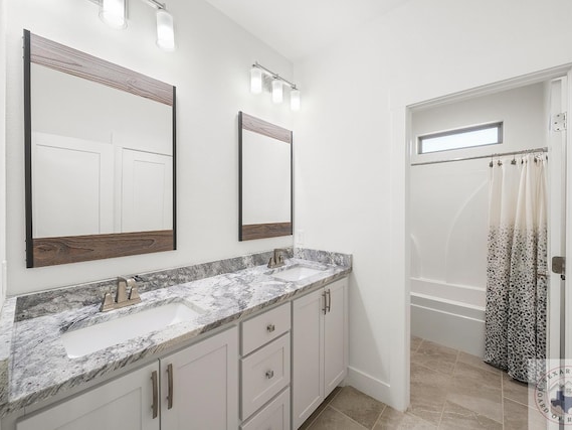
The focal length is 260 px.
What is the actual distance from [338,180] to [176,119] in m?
1.21

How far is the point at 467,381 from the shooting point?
1.99m

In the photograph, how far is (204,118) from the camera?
168 cm

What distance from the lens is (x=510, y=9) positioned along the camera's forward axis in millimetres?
1367

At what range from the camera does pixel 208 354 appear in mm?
1054

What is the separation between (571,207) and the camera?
123cm

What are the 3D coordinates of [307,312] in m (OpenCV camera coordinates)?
(0.13, 0.58, 1.56)

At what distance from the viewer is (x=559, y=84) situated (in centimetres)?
133

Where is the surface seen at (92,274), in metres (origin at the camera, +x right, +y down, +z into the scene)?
(-0.92, 0.28, 1.24)

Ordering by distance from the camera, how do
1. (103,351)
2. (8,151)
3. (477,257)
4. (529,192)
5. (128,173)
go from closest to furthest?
(103,351) < (8,151) < (128,173) < (529,192) < (477,257)

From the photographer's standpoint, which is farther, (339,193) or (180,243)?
(339,193)

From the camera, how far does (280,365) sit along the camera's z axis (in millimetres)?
1386

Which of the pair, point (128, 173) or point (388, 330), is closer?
point (128, 173)

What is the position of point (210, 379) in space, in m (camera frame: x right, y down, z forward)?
(-0.31, 0.67, 1.06)

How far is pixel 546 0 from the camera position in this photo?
4.21ft

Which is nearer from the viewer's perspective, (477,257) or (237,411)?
(237,411)

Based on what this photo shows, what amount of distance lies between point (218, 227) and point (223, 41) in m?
1.28

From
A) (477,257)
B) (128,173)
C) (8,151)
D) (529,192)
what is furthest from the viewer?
(477,257)

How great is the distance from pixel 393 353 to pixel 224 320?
1304 mm

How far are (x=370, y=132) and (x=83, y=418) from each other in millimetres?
2019

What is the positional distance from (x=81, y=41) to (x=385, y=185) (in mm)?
1846

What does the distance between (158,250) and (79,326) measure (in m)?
0.49

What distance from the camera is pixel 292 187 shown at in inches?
91.4
